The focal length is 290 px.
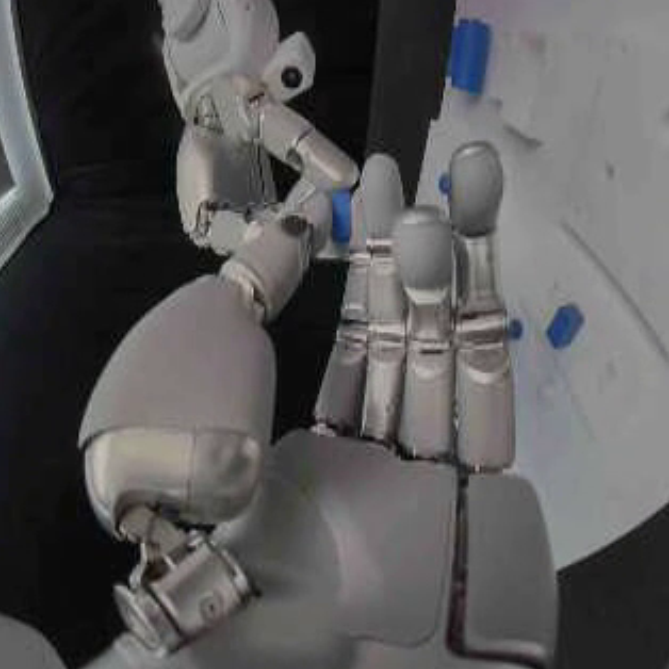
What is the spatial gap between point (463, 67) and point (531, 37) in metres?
0.084

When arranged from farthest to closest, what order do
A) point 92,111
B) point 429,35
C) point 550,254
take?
point 92,111, point 429,35, point 550,254

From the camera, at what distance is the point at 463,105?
260 mm

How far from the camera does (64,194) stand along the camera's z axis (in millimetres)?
1025

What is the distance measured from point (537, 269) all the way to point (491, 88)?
147mm

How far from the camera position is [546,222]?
18.0 cm

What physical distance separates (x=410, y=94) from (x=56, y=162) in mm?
1713

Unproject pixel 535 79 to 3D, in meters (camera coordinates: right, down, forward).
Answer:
(0.153, -0.137, 0.143)

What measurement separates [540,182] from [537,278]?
0.060m

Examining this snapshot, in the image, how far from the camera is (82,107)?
0.771 metres

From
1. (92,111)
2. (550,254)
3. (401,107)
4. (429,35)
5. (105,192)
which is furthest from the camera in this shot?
(105,192)

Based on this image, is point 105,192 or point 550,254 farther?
point 105,192

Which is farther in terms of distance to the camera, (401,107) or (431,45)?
(401,107)

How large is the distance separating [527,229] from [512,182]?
3.8cm

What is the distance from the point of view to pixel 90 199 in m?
1.013

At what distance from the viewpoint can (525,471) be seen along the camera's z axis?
0.211 meters

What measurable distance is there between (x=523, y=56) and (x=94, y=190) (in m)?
1.619

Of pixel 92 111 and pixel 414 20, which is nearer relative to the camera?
pixel 414 20

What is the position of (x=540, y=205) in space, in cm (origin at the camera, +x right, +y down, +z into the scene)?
(16.5, -7.2, 18.4)

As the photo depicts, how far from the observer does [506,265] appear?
9.22 inches

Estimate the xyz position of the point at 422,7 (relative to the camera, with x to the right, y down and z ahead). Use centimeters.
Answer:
(15.0, -38.4, 30.2)

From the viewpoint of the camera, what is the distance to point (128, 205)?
0.989 meters

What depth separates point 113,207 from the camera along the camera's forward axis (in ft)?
3.237
